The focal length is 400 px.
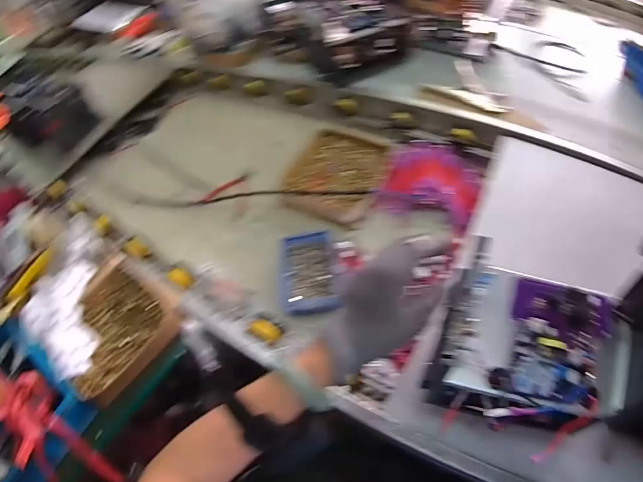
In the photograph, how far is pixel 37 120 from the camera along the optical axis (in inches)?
40.70

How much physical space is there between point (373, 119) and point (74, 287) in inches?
28.85

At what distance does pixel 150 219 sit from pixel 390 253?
699 mm

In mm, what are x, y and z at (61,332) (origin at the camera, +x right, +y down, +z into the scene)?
(-425, 168, 555)

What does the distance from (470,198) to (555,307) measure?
1.142 feet

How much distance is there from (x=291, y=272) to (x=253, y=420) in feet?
1.316

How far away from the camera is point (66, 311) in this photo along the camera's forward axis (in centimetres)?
57.5

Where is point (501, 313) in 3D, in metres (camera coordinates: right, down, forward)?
(0.201, 0.083, 0.407)

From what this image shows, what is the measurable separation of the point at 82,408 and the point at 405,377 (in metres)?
0.482

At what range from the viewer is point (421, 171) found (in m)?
0.779

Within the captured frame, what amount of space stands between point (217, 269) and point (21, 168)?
28.46 inches

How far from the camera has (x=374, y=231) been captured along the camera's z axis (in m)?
0.777

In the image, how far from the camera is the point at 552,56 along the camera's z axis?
0.868 meters

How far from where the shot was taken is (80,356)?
550 millimetres

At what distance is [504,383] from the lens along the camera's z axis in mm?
371

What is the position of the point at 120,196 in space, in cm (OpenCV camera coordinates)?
(-52.0, -10.9, 93.9)

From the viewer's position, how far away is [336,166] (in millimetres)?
852

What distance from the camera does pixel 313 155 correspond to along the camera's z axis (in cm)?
87.9
